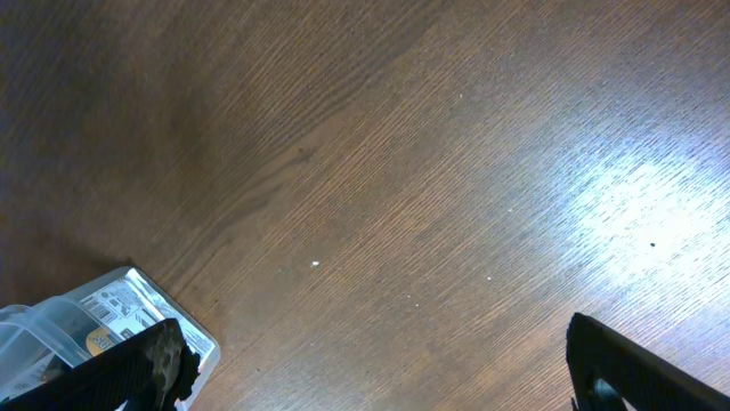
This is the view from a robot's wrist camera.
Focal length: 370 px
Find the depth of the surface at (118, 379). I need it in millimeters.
66
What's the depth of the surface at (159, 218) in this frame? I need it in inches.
11.6
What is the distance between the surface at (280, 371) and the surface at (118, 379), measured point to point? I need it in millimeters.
278
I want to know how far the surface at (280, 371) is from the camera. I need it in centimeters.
31.8
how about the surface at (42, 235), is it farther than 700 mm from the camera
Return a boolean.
false
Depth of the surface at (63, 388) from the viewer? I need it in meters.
0.060
